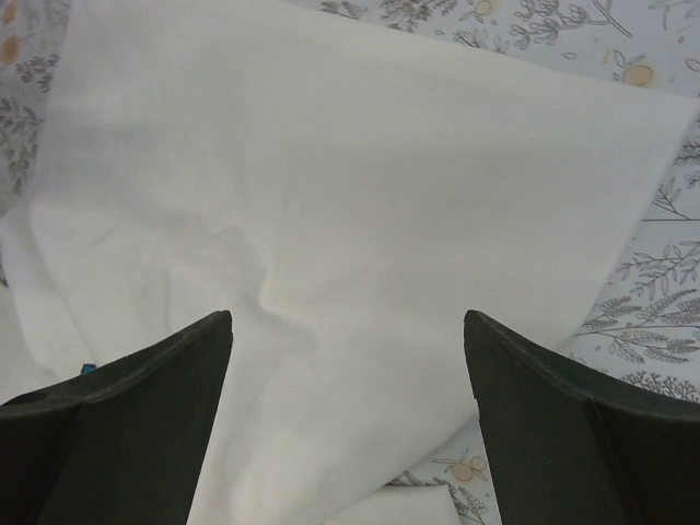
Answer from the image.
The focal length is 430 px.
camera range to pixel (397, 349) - 26.8 cm
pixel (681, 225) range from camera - 21.1 cm
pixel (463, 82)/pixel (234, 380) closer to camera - Pixel (463, 82)
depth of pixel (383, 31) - 27.5 cm
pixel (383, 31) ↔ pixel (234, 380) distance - 25.3 cm
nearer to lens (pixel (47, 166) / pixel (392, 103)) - Pixel (392, 103)
